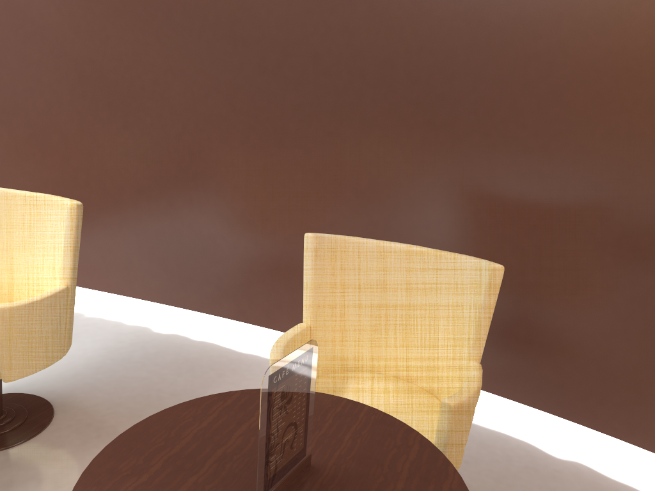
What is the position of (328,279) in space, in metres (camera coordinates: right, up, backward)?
(0.00, -0.13, -2.17)

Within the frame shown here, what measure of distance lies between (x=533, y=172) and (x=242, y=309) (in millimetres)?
1883

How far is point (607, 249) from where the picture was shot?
97.0 inches

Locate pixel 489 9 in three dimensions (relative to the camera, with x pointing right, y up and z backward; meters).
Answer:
(0.73, 1.06, -2.54)

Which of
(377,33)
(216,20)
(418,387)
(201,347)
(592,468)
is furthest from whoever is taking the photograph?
(201,347)

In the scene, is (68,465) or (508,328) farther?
(508,328)

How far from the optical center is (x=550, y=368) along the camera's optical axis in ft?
8.87

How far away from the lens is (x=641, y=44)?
7.40ft

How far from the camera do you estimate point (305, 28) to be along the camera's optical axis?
2.96m

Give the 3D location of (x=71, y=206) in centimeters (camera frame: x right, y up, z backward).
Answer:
(-104, 16, -231)

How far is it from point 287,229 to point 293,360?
212 centimetres

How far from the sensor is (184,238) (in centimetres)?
356

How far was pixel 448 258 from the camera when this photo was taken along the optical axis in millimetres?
2084

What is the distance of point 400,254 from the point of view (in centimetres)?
218

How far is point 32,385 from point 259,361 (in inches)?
46.1

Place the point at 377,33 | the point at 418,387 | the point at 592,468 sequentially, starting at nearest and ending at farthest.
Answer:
the point at 418,387, the point at 592,468, the point at 377,33

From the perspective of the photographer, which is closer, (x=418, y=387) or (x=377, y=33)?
(x=418, y=387)

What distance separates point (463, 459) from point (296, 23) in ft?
7.53

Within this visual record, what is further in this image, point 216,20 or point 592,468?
point 216,20

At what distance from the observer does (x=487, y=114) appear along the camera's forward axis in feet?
8.65

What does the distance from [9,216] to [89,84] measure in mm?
1243

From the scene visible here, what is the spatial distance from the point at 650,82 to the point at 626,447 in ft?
5.41

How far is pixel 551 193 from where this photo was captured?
8.38 feet
